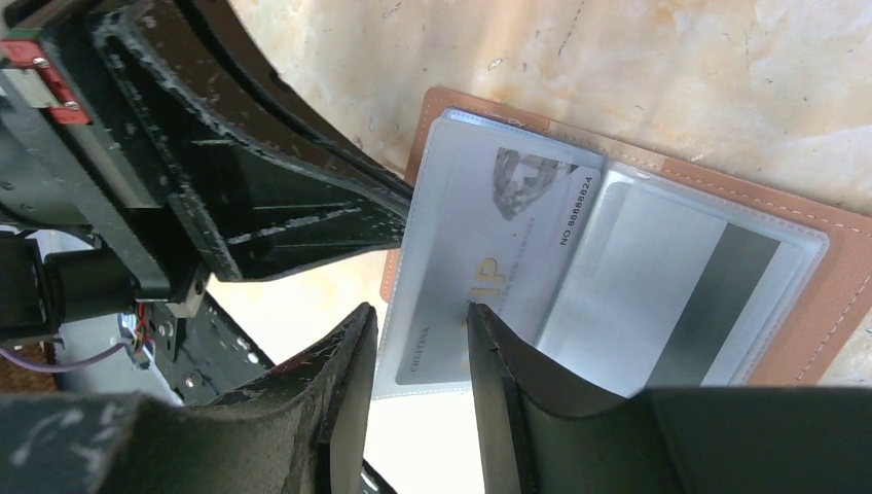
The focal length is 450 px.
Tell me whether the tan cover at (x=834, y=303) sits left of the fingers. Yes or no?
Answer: no
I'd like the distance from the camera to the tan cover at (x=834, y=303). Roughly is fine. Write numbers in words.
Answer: twelve centimetres
